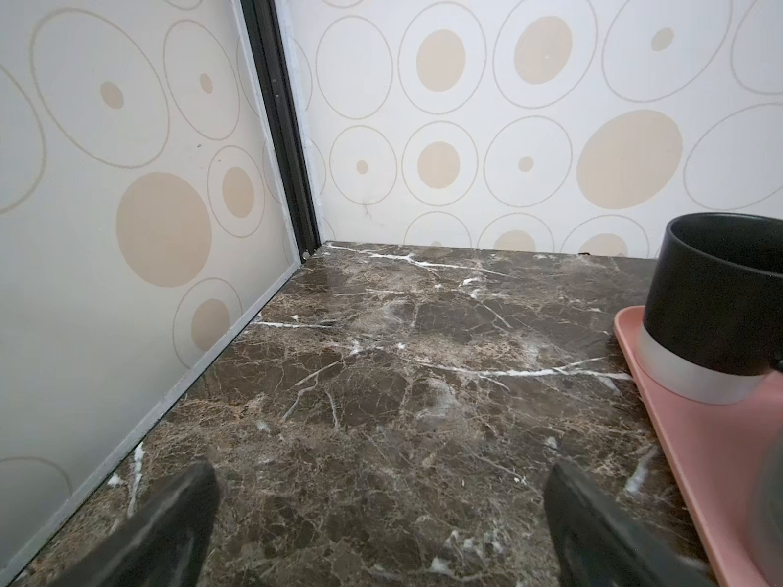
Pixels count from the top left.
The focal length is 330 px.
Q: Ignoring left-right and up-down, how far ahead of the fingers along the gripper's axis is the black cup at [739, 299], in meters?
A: 0.102 m
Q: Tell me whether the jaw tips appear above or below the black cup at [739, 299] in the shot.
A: below
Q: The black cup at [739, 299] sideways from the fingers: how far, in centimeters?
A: 20.4 cm right
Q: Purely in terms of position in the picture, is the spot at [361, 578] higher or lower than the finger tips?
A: lower
